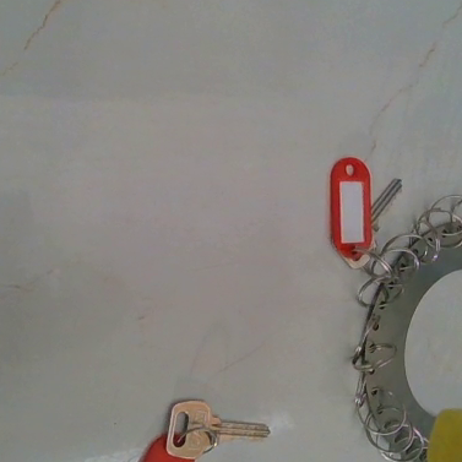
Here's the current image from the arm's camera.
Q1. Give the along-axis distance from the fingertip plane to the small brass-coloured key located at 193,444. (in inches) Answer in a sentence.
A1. Along where the gripper points, the separation between its tips and the small brass-coloured key located at 193,444 is 3.3 inches.

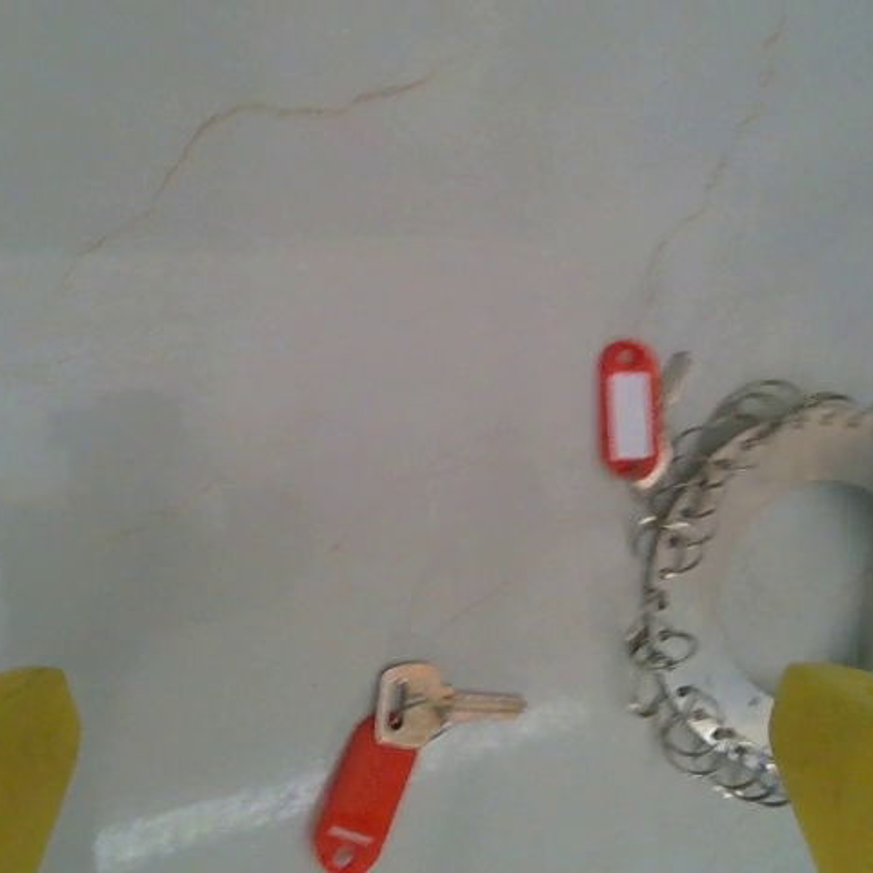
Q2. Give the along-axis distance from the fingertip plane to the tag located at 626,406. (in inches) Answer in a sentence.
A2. Along where the gripper points, the separation between its tips and the tag located at 626,406 is 6.3 inches.

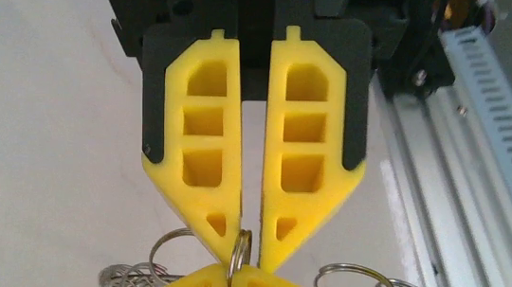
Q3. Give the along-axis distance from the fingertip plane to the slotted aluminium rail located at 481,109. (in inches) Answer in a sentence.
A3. Along where the gripper points, the separation between its tips and the slotted aluminium rail located at 481,109 is 10.6 inches.

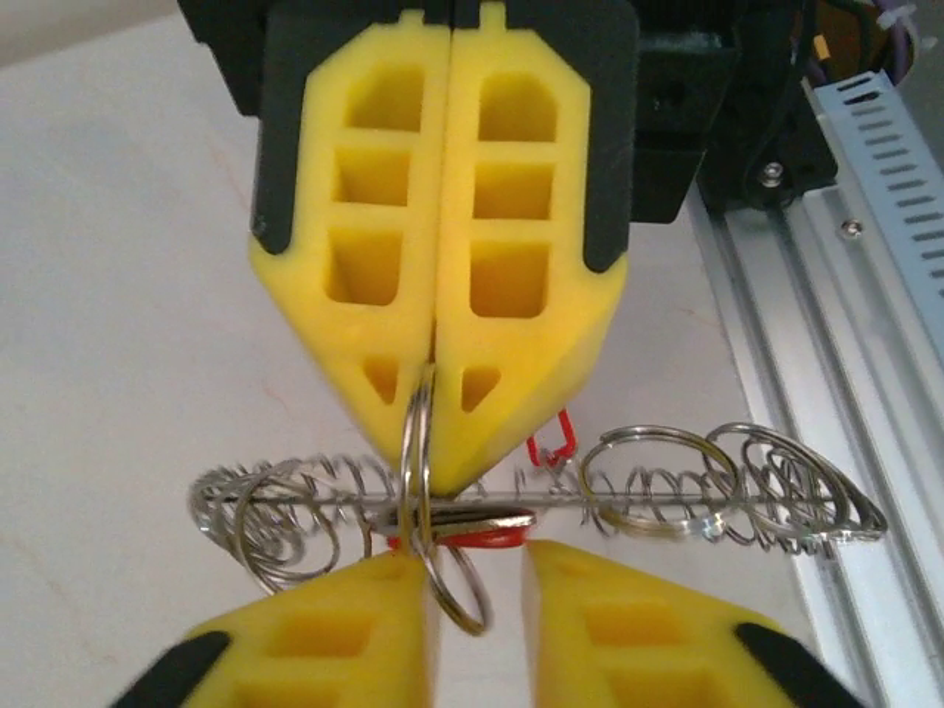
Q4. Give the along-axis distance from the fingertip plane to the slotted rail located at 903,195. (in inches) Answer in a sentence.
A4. Along where the gripper points, the separation between its tips and the slotted rail located at 903,195 is 9.6 inches.

